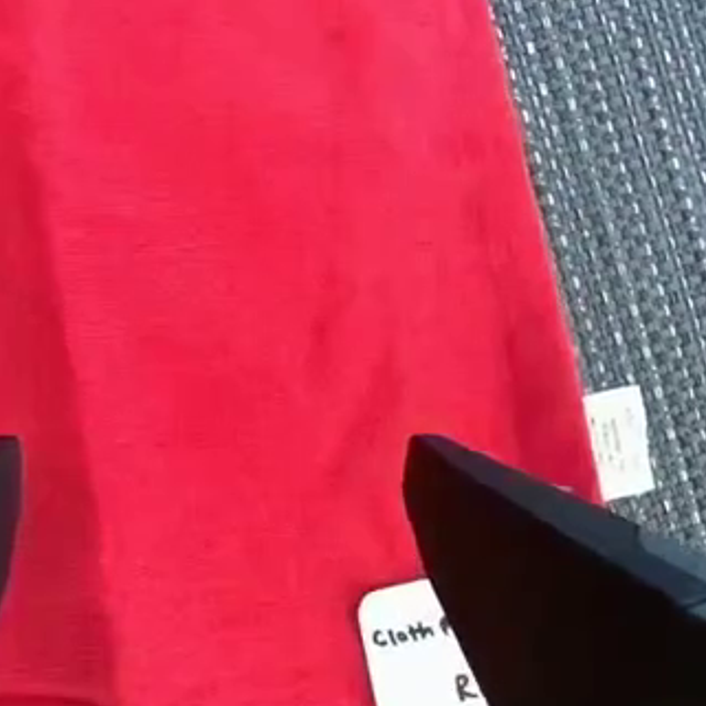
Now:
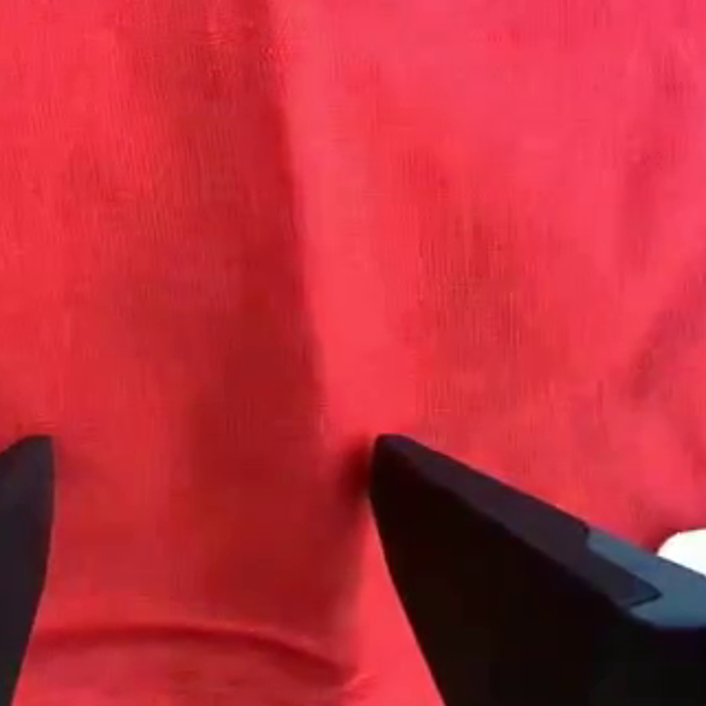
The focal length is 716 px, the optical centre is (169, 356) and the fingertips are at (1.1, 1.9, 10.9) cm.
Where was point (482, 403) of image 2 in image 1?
[225, 502]
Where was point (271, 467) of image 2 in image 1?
[63, 565]
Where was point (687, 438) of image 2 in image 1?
[372, 525]
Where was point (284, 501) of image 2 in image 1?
[76, 591]
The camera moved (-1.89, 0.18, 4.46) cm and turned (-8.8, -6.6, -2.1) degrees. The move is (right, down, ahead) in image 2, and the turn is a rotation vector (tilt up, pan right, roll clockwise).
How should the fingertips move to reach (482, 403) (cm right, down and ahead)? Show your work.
In image 1: (225, 502)
Lens distortion: small
With the camera's turn undone = (225, 502) rotated by (8.8, 6.6, 2.1) degrees = (304, 395)
Disparity in x = 304 - 482 = -178 px
Pixels from centre = 304 - 169 = 135 px
Depth = (focal length · move right - pixels from centre · move ahead) / disparity = (716 · (-1.89) - 135 · 4.46) / (-178) = (-1353.24 - 602.1) / (-178) = -1955.34 / (-178) = 11.0 cm
Right of the camera = (x - centre x) · depth / focal length = (482 - 169) · 11.0 / 716 = 4.8 cm
Down from the camera = (y - centre y) · depth / focal length = (403 - 356) · 11.0 / 716 = 0.7 cm
Offset = (right, down, depth) - fingertips = (4.8, 0.7, 11.0) - (1.1, 1.9, 10.9) = (3.7, -1.2, 0.1) cm
Between the fingers? maybe
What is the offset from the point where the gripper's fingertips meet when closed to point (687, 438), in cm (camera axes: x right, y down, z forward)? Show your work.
In image 1: (372, 525)
Lens distortion: small
With the camera's turn undone = (372, 525) rotated by (8.8, 6.6, 2.1) degrees = (454, 425)
Disparity in x = 454 - 687 = -233 px
Pixels from centre = 454 - 169 = 285 px
Depth = (focal length · move right - pixels from centre · move ahead) / disparity = (716 · (-1.89) - 285 · 4.46) / (-233) = (-1353.24 - 1271.1) / (-233) = -2624.34 / (-233) = 11.3 cm
Right of the camera = (x - centre x) · depth / focal length = (687 - 169) · 11.3 / 716 = 8.2 cm
Down from the camera = (y - centre y) · depth / focal length = (438 - 356) · 11.3 / 716 = 1.3 cm
Offset = (right, down, depth) - fingertips = (8.2, 1.3, 11.3) - (1.1, 1.9, 10.9) = (7.1, -0.6, 0.4) cm
Between the fingers? no
